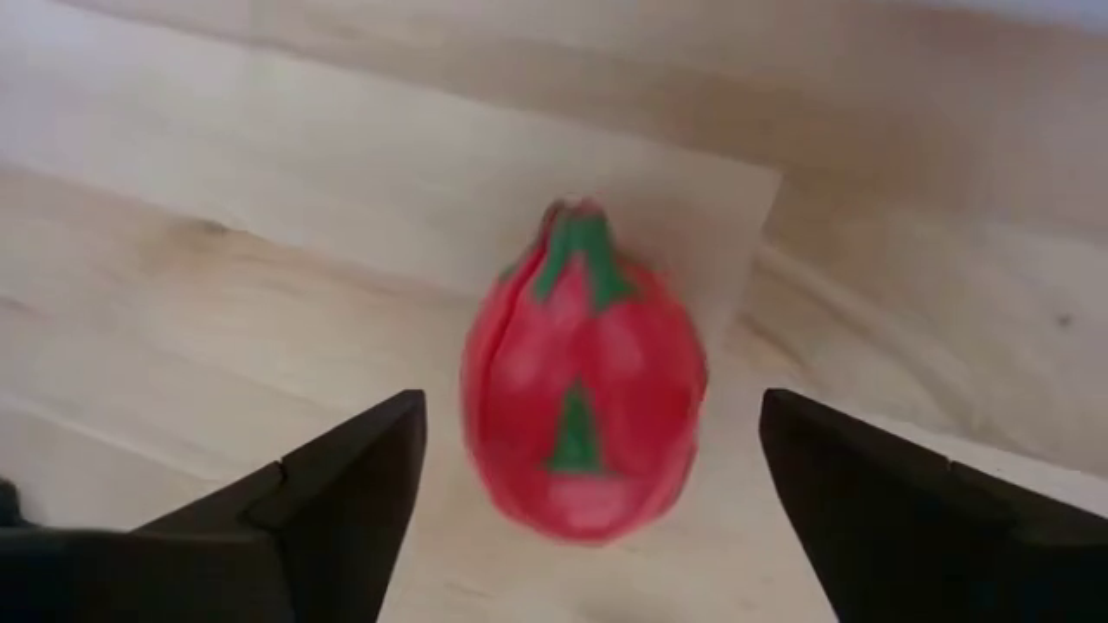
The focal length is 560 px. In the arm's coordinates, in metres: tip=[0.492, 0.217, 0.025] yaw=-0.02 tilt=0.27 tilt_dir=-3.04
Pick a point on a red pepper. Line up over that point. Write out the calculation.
Red pepper: pixel (582, 362)
Spot straight below the gripper: (602, 411)
Error right in the image ≈ -0.004 m
Error up in the image ≈ 0.012 m
Image right, in the arm's axes = (cos(yaw), sin(yaw)) = (cos(-0.02), sin(-0.02)) = (1.000, -0.020)
Image up, in the arm's axes = (-sin(yaw), cos(yaw)) = (0.020, 1.000)
Move = error right × image right + error up × image up = -0.004 × (1.000, -0.020) + 0.012 × (0.020, 1.000) = (-0.004, 0.012) m
Goal = tip + move = (0.492, 0.217) + (-0.004, 0.012) = (0.488, 0.229) m
Length of the move = √((-0.004)² + 0.012²) = 0.013 m
Already lined up (within 0.02 m)? 0.013 < 0.02, so yes
